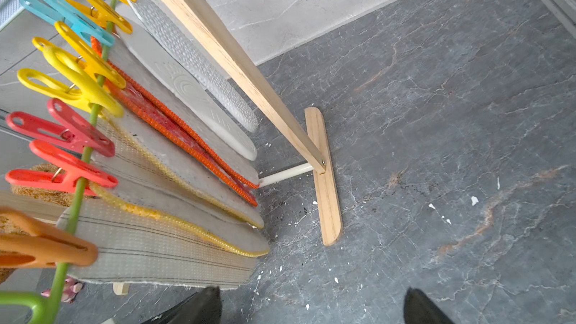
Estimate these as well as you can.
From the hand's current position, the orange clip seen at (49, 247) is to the left.
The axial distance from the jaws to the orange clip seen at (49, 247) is 3.2 cm.
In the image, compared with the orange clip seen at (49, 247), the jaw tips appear lower.
